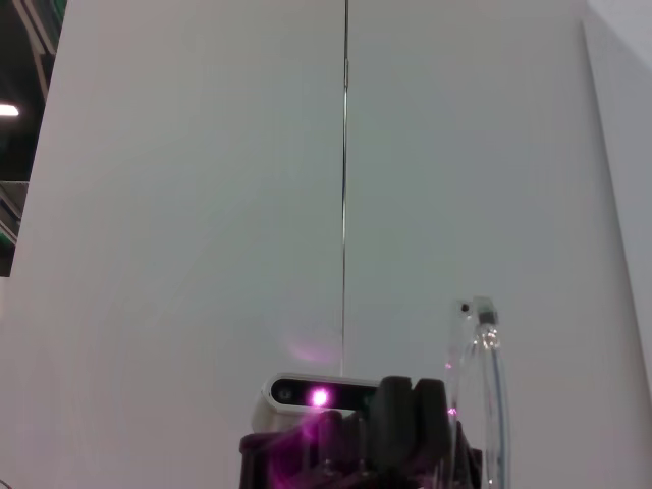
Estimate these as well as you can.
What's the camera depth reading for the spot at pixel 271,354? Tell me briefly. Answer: 72.1 centimeters or so.
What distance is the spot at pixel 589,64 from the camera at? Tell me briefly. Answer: Close to 88.4 centimeters.
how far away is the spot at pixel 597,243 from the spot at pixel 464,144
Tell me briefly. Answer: Around 21.7 centimeters.
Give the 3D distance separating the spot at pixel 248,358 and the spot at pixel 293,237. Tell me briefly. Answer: I get 15.6 centimeters.
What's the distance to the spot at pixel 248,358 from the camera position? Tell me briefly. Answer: It's 71.8 centimeters away.
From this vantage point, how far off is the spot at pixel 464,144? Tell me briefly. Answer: Approximately 82.7 centimeters.
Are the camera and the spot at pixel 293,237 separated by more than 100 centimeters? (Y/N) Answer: N
